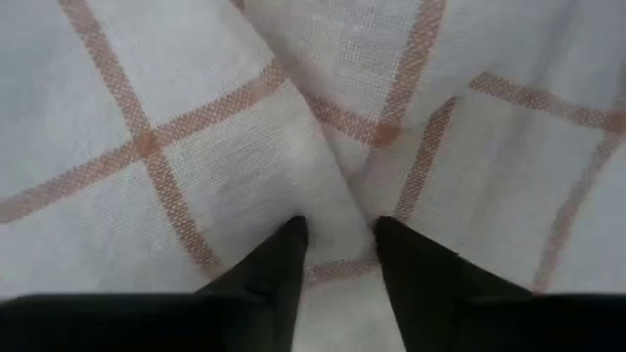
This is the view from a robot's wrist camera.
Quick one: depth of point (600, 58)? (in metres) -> About 0.111 metres.
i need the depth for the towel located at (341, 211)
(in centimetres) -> Depth: 11.3 centimetres.
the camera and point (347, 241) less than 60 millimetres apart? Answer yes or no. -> no
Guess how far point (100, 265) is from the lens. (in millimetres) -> Its depth is about 115 millimetres.
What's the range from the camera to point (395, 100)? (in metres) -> I'd estimate 0.110 metres.
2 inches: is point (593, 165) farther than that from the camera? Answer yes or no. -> yes
